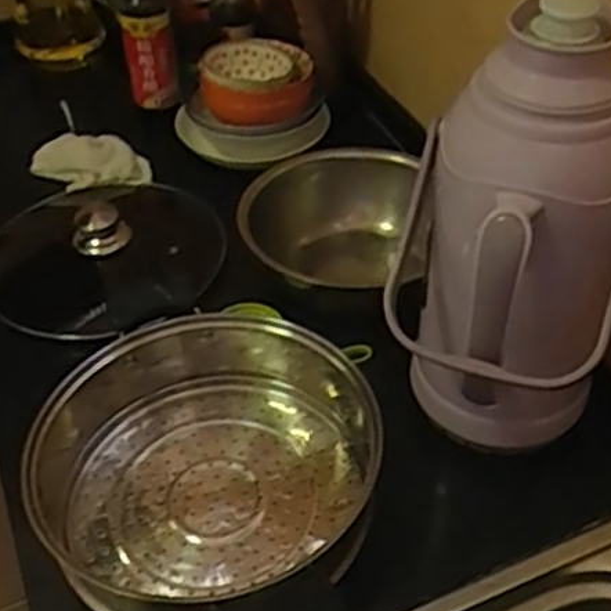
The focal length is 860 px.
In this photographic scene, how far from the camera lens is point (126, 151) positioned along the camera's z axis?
1.112 m

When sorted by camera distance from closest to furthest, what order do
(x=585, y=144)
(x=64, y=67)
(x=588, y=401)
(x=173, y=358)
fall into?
(x=585, y=144)
(x=588, y=401)
(x=173, y=358)
(x=64, y=67)

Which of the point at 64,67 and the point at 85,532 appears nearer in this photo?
the point at 85,532

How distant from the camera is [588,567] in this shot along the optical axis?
0.680 metres

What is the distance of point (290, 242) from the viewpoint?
3.232 ft

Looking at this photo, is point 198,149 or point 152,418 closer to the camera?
point 152,418

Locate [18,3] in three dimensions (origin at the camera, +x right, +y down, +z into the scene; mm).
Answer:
(-447, -471, 1357)

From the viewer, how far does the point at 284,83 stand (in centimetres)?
108.3

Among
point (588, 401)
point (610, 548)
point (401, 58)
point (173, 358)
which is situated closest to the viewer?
point (610, 548)

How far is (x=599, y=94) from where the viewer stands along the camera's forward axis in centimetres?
55.8

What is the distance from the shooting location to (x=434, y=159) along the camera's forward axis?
0.652 m

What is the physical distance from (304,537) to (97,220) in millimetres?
434

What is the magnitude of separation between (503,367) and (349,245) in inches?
16.25

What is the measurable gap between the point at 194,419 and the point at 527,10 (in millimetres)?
473

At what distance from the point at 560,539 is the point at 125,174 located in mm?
694

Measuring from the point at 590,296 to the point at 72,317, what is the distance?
2.204 ft

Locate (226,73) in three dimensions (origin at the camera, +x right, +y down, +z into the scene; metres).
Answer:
(-0.104, -0.303, 1.126)

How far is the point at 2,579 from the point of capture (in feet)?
4.297

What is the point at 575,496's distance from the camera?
2.420ft

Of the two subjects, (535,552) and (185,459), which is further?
(185,459)

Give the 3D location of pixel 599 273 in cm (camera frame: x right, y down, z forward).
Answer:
(21.4, -2.4, 61.7)

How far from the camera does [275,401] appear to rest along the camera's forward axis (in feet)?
2.682

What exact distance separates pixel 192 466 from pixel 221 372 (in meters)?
0.104
